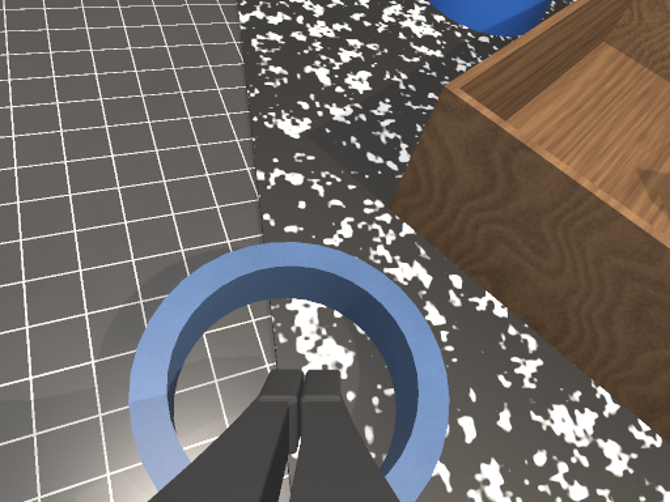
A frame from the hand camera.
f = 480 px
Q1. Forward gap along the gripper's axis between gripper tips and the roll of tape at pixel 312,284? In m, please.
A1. For the fingertips to be even with the roll of tape at pixel 312,284, the arm must advance 0.039 m.

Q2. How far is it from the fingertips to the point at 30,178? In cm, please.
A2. The point at 30,178 sits 14.7 cm from the gripper's fingertips.

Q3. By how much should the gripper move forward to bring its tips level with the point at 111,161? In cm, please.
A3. The approach depth from the fingertips to the point at 111,161 is about 7.3 cm.

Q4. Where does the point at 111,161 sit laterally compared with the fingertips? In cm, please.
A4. Centering the tool tip on the point at 111,161 calls for a sideways translation of 8.9 cm to the left.

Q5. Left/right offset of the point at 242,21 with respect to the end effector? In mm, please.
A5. The left/right gap between the gripper fingers and the point at 242,21 measures 46 mm to the left.

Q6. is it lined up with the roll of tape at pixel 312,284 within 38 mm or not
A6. yes

